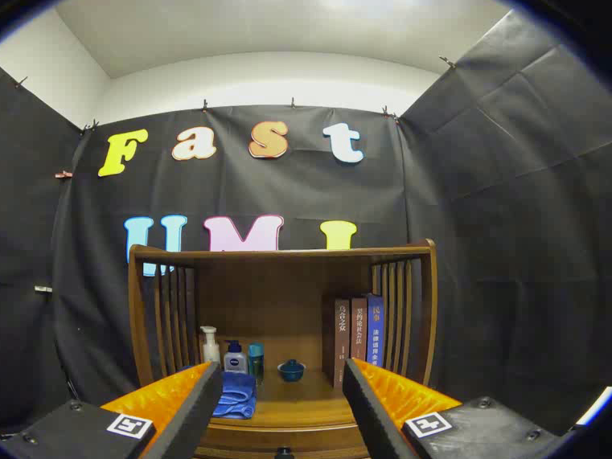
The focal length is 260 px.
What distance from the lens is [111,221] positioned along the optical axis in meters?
1.039

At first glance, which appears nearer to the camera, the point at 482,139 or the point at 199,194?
the point at 482,139

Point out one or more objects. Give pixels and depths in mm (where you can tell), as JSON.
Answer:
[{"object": "small blue bowl", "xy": [291, 370], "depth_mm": 579}, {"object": "teal container", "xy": [256, 361], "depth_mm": 557}, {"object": "small dark knob", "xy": [284, 455]}, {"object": "folded blue towel", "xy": [236, 396], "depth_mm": 406}, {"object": "white pump bottle", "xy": [208, 346], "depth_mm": 567}, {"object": "countertop", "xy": [302, 408], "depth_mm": 430}]

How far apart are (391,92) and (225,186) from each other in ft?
4.870

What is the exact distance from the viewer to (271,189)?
117.7 centimetres

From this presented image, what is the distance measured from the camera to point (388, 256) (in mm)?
472

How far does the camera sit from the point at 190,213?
3.640 ft

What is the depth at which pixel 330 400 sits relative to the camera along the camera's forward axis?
46.8 cm

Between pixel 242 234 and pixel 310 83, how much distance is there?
4.400 feet

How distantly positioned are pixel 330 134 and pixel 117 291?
1381 millimetres

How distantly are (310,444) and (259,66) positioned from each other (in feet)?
7.622

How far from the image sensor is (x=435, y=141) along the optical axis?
112.1cm

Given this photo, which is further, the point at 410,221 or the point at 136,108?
the point at 136,108

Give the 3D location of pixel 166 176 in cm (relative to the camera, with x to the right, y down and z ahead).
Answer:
(-67.6, -31.8, 115.1)

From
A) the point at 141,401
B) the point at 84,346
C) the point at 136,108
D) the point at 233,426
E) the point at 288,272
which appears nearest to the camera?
the point at 141,401

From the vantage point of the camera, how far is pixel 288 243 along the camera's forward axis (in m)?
1.102

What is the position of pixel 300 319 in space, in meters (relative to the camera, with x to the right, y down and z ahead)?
(-0.013, 0.299, 0.724)

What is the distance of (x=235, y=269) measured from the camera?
74.7 centimetres
